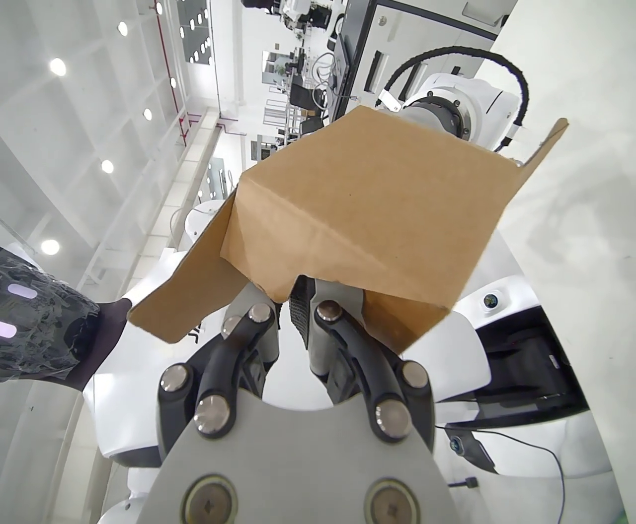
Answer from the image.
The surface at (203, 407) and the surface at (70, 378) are 40.9 cm apart.
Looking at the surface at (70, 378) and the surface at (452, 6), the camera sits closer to the surface at (70, 378).
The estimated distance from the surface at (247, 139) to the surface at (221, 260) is 670.5 cm.
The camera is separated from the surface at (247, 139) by 597.2 cm.
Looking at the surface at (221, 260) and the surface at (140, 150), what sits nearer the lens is the surface at (221, 260).
